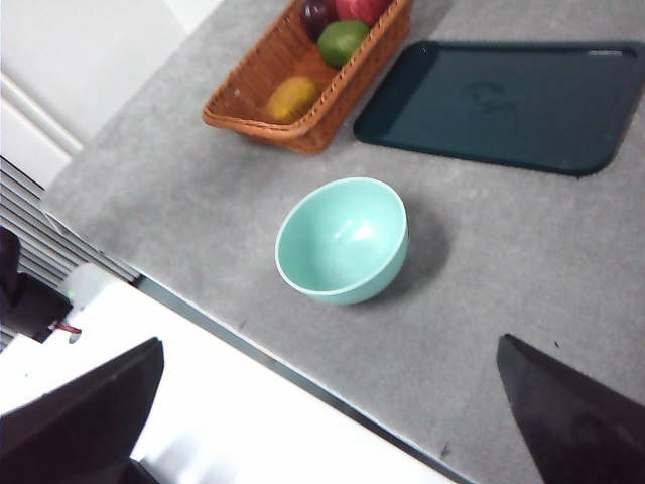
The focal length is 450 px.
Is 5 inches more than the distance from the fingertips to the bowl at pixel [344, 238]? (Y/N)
N

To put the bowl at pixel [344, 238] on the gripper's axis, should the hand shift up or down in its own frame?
down

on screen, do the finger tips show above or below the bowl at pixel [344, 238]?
below

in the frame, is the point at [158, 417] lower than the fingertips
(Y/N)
Y

